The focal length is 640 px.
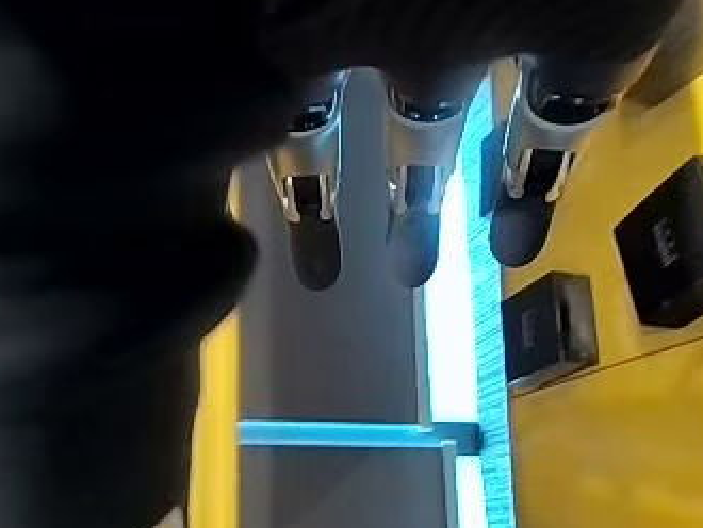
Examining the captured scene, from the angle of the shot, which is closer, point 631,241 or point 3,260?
point 3,260

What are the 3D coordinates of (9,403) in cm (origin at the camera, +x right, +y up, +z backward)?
(-3.3, -1.3, -6.1)

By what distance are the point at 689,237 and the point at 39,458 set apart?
0.546 meters

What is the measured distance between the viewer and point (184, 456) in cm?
7.9

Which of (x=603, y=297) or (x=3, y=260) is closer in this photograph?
(x=3, y=260)

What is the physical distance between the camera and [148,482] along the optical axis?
0.074 meters

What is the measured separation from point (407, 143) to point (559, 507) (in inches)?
22.89

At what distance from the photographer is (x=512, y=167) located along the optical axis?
14.0 cm

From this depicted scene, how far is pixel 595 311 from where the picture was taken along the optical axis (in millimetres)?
622

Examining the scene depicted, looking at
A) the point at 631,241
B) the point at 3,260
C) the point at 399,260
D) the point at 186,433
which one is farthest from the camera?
the point at 631,241

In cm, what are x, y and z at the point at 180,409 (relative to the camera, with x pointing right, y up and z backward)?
(-2.0, -1.7, -7.4)

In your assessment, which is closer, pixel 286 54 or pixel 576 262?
pixel 286 54

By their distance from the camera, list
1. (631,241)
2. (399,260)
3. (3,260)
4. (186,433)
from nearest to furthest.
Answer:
(3,260)
(186,433)
(399,260)
(631,241)

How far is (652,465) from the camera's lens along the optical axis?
1.719ft

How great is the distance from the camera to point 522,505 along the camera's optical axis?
0.683 metres

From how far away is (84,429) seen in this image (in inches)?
2.59

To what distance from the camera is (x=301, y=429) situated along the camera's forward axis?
3.214 ft

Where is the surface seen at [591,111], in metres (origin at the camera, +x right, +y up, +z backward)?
(0.044, 0.027, -0.123)

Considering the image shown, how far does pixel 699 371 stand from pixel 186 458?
0.522 metres

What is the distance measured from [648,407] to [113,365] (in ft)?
1.855

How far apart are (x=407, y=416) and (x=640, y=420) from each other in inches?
21.24

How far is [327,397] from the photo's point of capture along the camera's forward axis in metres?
1.016
